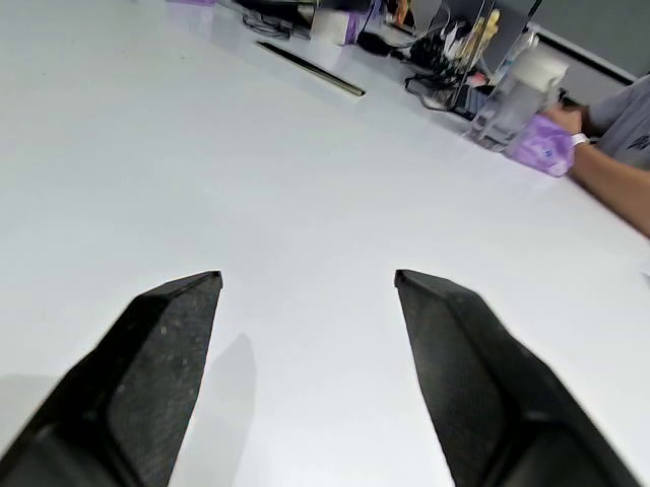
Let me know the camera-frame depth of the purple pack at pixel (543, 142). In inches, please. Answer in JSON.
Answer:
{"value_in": 23.0}
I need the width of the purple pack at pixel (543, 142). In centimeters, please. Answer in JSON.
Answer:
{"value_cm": 9.0}
